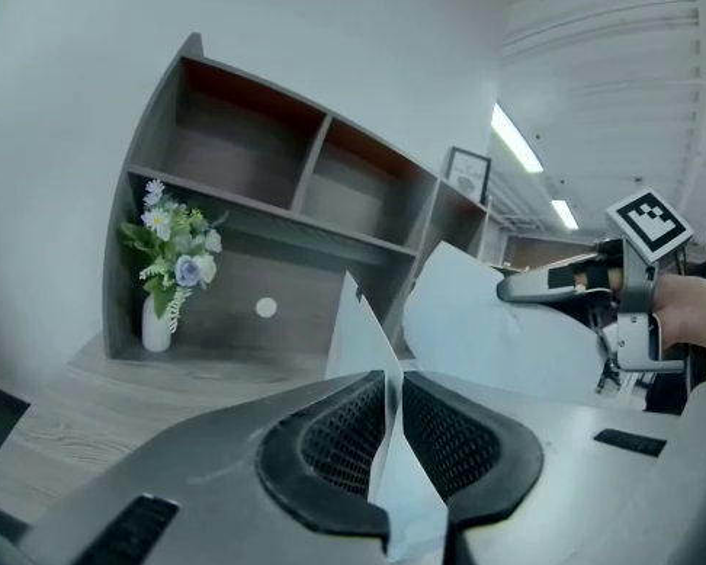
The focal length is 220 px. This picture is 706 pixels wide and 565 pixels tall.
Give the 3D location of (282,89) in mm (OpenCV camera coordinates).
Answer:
(-144, -346, 315)

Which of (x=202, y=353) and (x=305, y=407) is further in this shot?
(x=202, y=353)

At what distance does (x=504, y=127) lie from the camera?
4.479 ft

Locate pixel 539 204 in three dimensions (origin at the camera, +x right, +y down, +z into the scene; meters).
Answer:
(3.553, -1.489, 3.128)

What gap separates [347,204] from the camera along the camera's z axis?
1.828ft

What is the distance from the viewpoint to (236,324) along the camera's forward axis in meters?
0.518

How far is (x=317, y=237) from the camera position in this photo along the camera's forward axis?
0.538 metres

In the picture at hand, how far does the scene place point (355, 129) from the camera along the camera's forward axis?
1.300 feet

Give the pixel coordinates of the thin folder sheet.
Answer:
(358, 330)

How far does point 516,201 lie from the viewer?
344.6cm

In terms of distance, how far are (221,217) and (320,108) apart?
280 millimetres

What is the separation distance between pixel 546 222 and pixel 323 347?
17.528ft

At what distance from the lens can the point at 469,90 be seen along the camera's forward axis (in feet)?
2.000

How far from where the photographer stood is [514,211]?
3.936m

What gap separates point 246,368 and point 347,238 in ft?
1.261

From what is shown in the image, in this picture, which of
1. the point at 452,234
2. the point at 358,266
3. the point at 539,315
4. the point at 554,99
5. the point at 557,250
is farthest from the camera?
the point at 557,250

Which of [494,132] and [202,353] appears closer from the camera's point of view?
[202,353]

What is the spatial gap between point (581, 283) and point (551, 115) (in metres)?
2.702
